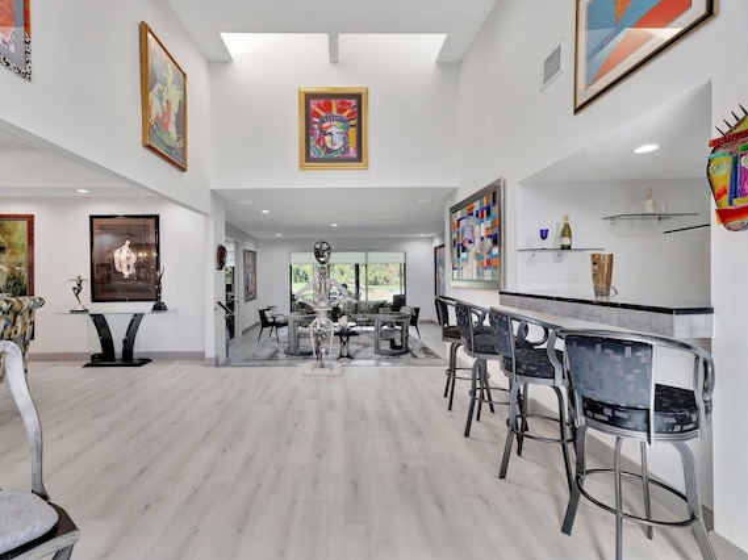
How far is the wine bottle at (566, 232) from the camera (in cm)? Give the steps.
Edge pixels: (565, 215), (565, 250)
Real size ≈ 30.5 cm
Size in the image = 250 - 215 = 35 px
Focal length ≈ 360 px
Depth = focal length * real size / size in the image = 360 * 30.5 / 35 = 313.7 cm
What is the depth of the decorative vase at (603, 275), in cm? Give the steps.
Edge pixels: (602, 252), (602, 297)
Real size ≈ 29.6 cm
Size in the image = 297 - 252 = 45 px
Depth = focal length * real size / size in the image = 360 * 29.6 / 45 = 236.8 cm
